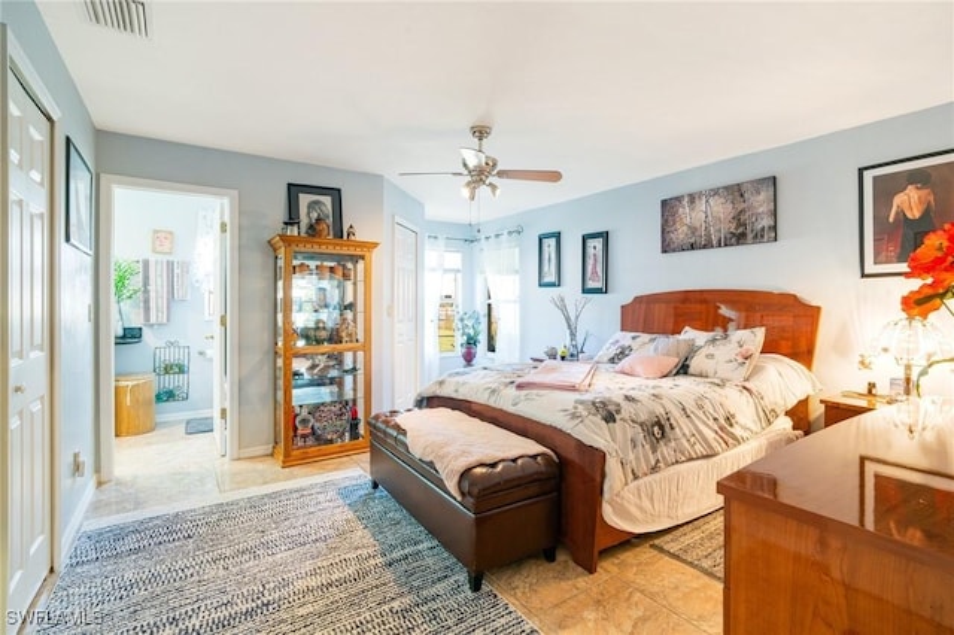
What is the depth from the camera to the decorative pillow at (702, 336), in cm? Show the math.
Edges: (679, 333), (724, 336)
Real span across the line of sight ≈ 35.8 cm
Span in pixels = √((724 − 679)² + (336 − 333)²) = 45 px
Focal length ≈ 470 px
Distance = focal length × real span ÷ span in pixels = 470 × 35.8 ÷ 45 = 373.9 cm
